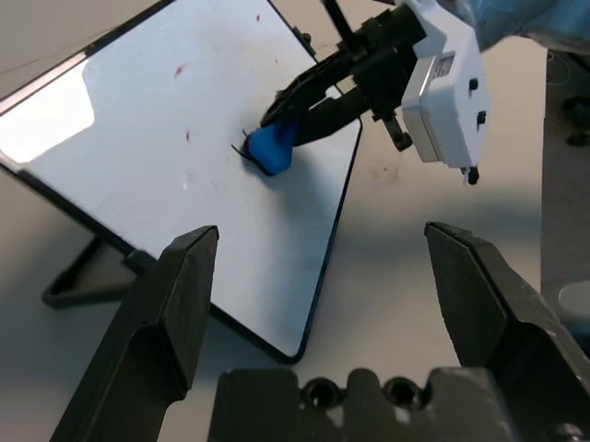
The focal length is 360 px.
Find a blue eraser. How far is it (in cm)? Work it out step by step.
Position in the image: (269, 145)
Opposite edges: (268, 126), (283, 170)
Size in pixels = sqrt((283 - 268)**2 + (170 - 126)**2) = 46 px
Real size ~ 3.2 cm
Depth = focal length * real size / size in pixels = 360 * 3.2 / 46 = 25.0 cm
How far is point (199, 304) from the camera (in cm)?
10.1
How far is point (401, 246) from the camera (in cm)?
29.7
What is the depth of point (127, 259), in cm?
16.4
